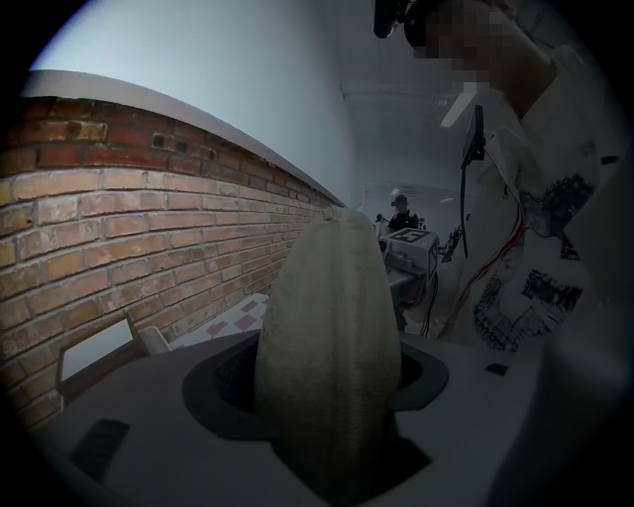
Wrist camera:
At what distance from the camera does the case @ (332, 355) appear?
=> 6.9 centimeters.
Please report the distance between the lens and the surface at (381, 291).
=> 7.9 centimeters.
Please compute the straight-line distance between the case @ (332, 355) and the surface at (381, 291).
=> 4.4 centimeters.
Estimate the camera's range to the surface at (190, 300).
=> 42.1 centimeters.
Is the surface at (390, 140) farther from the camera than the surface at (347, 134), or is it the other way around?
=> The surface at (390, 140).
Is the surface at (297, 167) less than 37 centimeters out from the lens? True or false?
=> False.
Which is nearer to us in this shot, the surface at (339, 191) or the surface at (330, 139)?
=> The surface at (330, 139).
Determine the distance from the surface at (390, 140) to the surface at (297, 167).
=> 283.2 centimeters.
